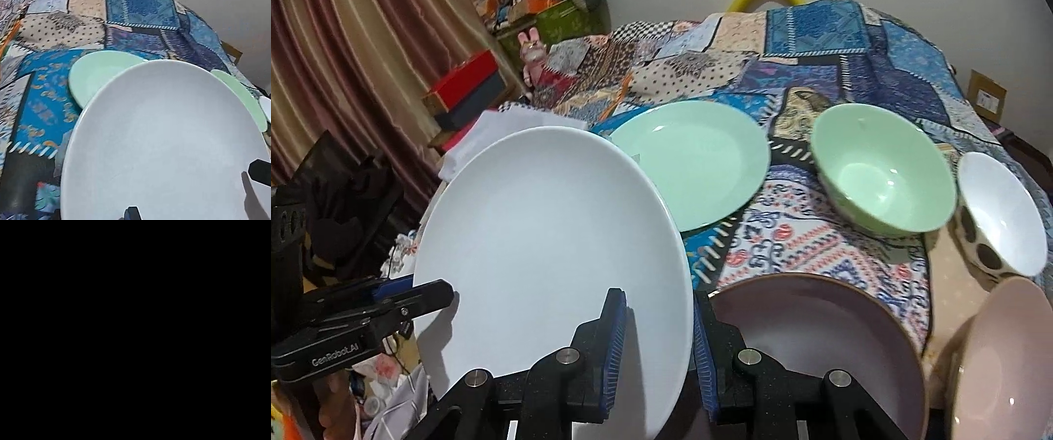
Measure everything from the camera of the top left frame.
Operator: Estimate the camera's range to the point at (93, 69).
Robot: 33.7 centimeters
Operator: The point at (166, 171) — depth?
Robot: 14.8 centimeters
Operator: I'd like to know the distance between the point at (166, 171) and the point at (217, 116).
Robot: 7.0 centimeters
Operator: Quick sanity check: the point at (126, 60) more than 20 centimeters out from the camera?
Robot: yep
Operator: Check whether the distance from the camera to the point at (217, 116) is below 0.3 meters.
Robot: yep
